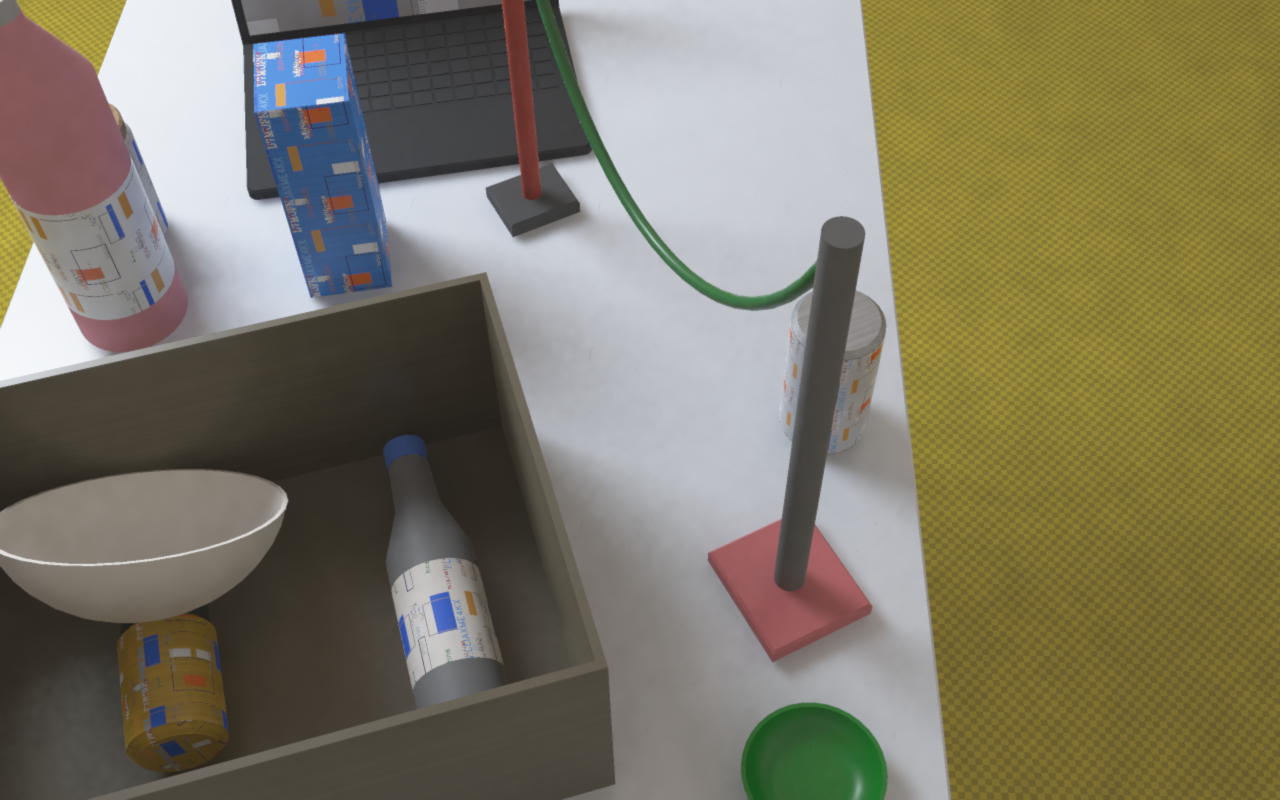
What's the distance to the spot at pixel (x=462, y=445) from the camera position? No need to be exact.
That's 105 centimetres.
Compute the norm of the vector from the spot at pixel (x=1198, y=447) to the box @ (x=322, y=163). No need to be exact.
Best guess: 131 centimetres.
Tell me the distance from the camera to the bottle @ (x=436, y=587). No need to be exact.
90 centimetres from the camera.
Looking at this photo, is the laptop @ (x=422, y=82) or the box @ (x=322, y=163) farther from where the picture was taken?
The laptop, by depth.
